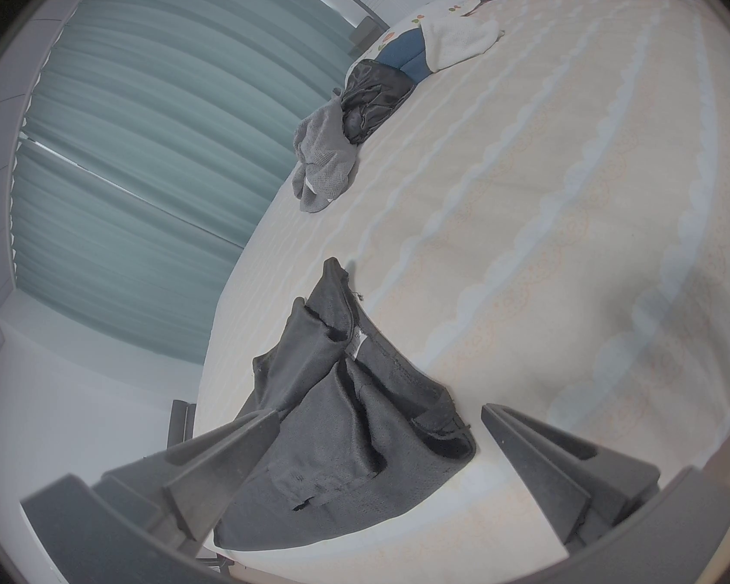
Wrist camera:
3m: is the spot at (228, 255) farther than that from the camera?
no
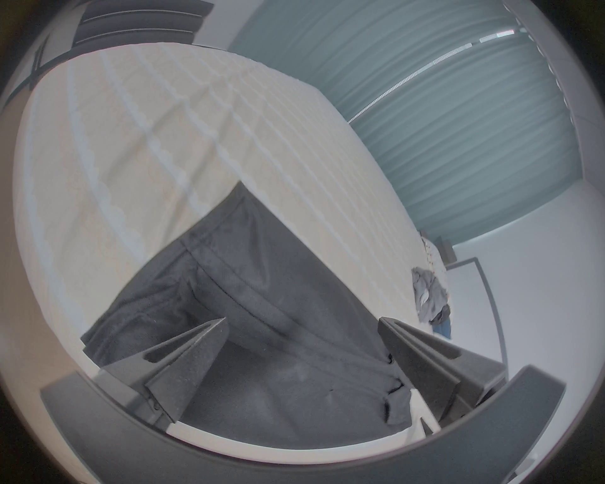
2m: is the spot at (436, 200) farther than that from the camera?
no
